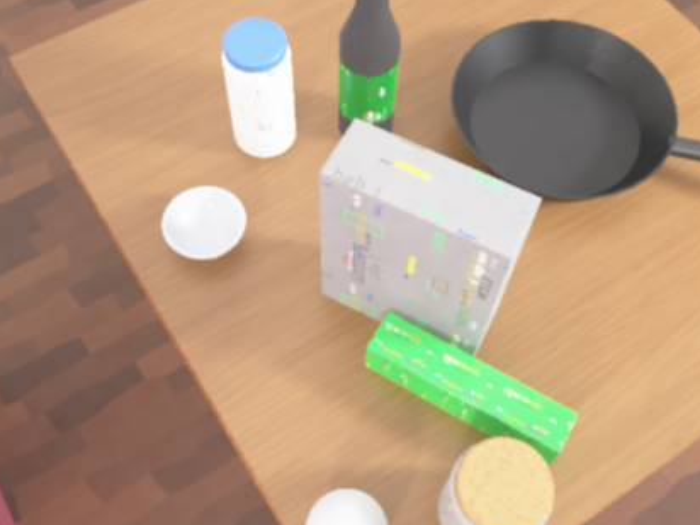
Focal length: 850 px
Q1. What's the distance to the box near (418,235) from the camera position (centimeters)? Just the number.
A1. 64.9

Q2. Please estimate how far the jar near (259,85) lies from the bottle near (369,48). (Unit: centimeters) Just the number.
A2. 11.0

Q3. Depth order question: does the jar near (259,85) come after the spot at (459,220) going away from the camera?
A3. Yes

